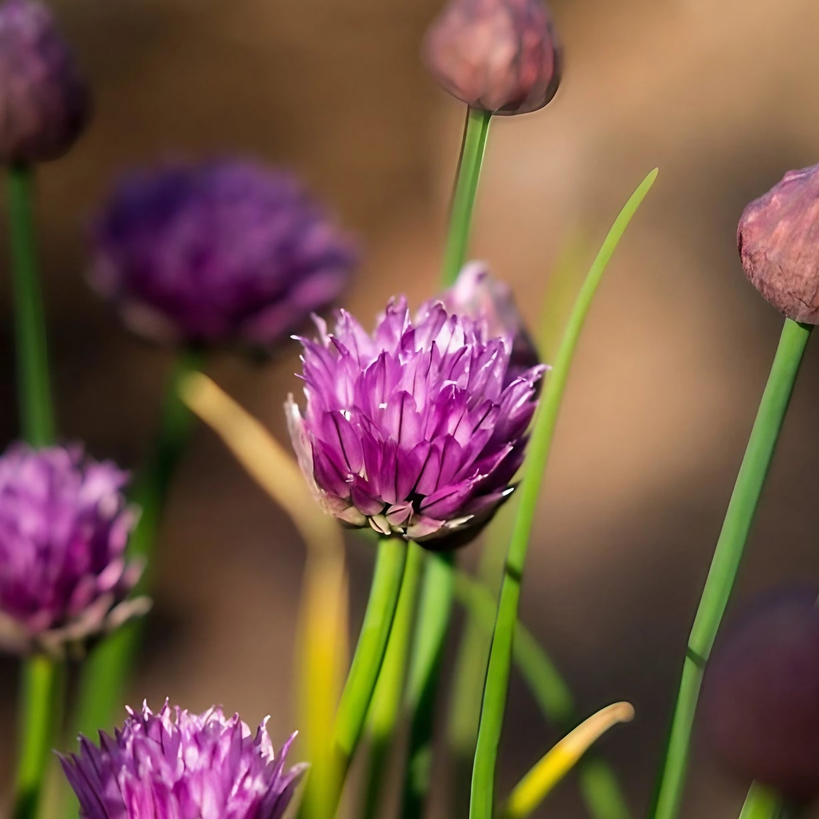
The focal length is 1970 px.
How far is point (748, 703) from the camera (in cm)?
19.5
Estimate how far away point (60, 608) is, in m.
0.28
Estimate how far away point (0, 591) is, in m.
0.28
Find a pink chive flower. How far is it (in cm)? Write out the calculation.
Position in the image: (414, 422)
Edge pixels: (287, 410), (528, 428)
Apparent span = sqrt((528 - 287)^2 + (428 - 410)^2) = 242 px
True span: about 2.9 cm
Distance from the camera = focal length * true span / apparent span = 1970 * 2.9 / 242 = 23.6 cm
